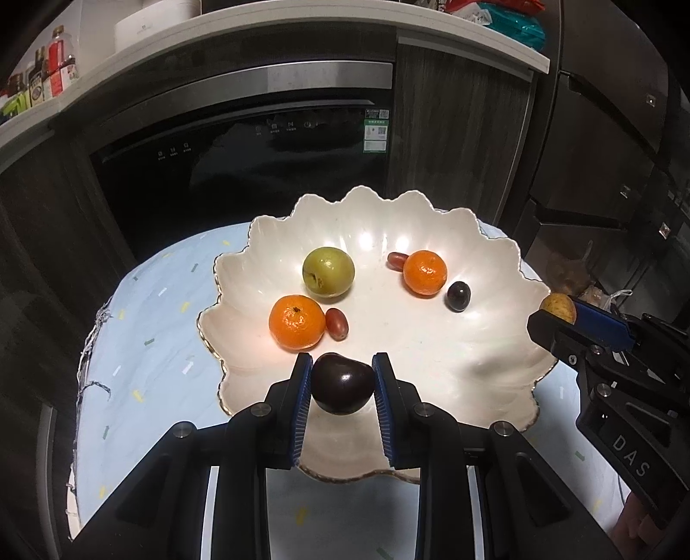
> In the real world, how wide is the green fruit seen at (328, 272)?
1.9 in
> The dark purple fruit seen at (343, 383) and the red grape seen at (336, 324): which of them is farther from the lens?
the red grape
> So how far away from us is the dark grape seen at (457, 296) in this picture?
9.2 in
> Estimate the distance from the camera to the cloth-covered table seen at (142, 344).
8.6 in
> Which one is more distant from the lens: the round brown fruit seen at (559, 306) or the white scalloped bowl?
the white scalloped bowl
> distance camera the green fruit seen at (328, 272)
9.0 in
